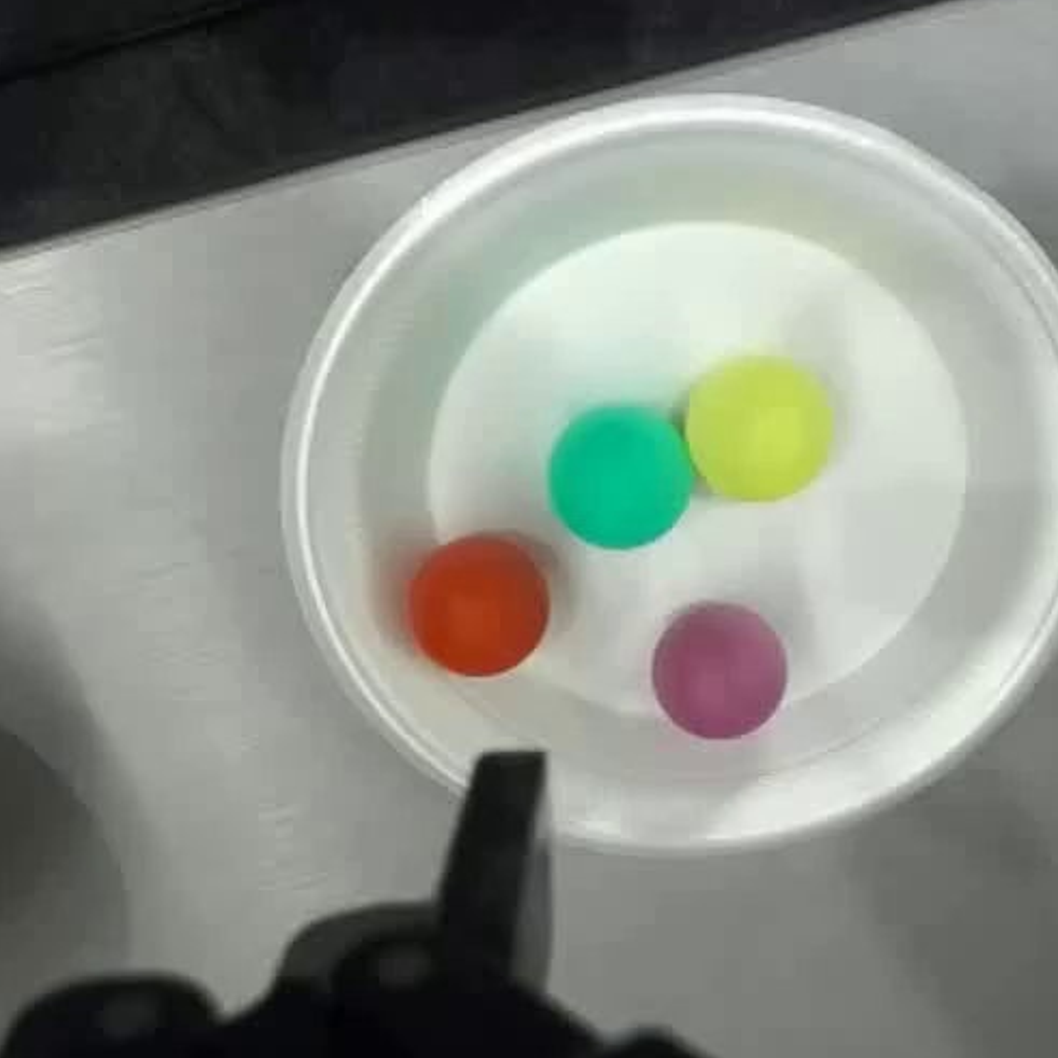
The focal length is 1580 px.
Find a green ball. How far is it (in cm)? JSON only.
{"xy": [621, 470], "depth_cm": 42.0}
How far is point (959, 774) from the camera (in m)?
0.510
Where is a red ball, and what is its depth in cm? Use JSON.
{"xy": [477, 593], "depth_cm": 43.4}
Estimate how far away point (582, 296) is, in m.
0.429
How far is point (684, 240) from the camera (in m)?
0.423
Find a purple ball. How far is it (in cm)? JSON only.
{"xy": [716, 653], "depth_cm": 44.2}
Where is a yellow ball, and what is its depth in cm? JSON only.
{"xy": [755, 410], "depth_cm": 41.3}
